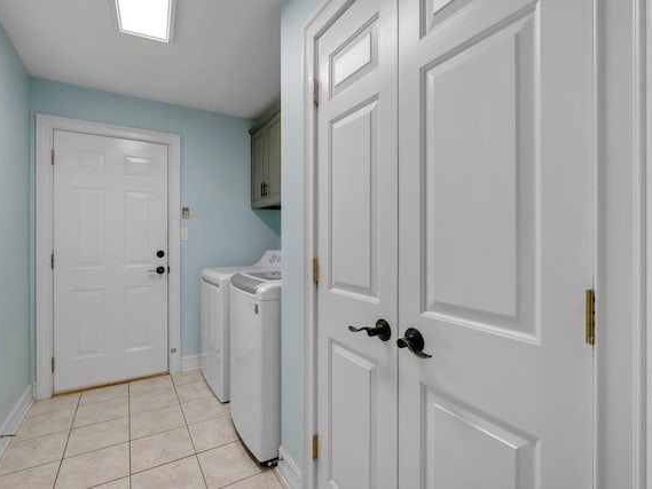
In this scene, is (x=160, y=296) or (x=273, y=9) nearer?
(x=273, y=9)

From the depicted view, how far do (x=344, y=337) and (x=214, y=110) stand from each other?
2.62 m

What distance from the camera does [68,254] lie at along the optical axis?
250 centimetres

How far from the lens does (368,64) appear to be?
1.11 m

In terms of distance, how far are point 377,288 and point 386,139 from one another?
1.57 feet

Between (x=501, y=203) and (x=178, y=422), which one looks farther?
(x=178, y=422)

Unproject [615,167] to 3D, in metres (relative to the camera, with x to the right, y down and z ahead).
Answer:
(0.48, -0.13, 0.56)

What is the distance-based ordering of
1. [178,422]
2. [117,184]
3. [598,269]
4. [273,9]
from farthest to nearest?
1. [117,184]
2. [178,422]
3. [273,9]
4. [598,269]

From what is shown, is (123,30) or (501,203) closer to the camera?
(501,203)

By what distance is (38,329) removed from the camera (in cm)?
238

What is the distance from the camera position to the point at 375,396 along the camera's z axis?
1.10 m

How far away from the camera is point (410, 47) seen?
3.10 feet

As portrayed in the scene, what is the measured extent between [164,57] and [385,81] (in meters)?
1.82

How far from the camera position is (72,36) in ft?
6.22

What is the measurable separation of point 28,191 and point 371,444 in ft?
9.24

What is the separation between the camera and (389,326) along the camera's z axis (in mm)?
1039

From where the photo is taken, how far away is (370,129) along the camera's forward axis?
3.62ft

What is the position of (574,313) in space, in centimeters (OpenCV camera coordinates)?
(46, 13, 62)

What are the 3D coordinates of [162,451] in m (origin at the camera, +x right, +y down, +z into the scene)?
(-0.92, 1.17, 1.82)

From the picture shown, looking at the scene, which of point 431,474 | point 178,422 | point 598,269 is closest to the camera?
point 598,269

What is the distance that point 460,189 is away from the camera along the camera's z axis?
0.83 meters

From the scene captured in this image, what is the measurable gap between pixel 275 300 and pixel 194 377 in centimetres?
167

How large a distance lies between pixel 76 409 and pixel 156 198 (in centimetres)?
168
